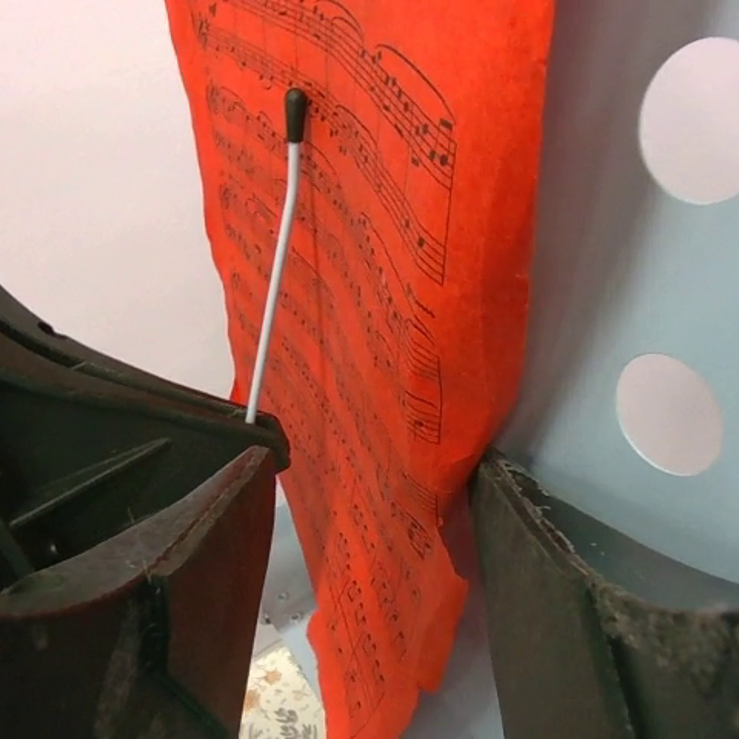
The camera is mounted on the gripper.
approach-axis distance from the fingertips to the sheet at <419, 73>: 0.027m
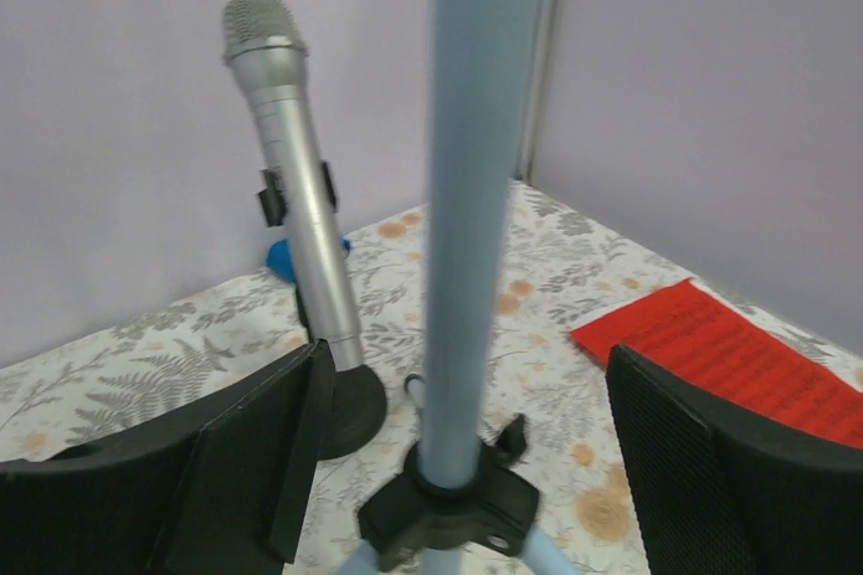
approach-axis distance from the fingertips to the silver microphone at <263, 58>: 0.217m
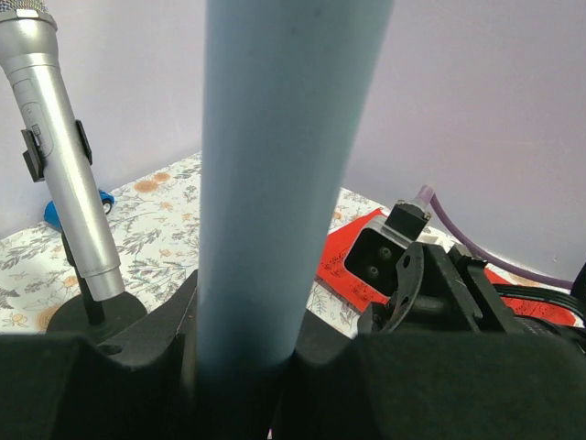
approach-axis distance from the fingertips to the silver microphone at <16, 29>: 0.180m
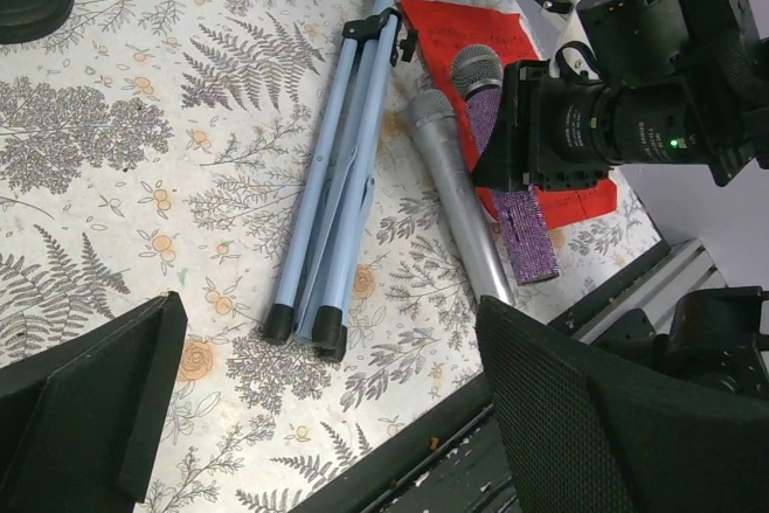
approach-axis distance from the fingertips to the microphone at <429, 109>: 0.314m
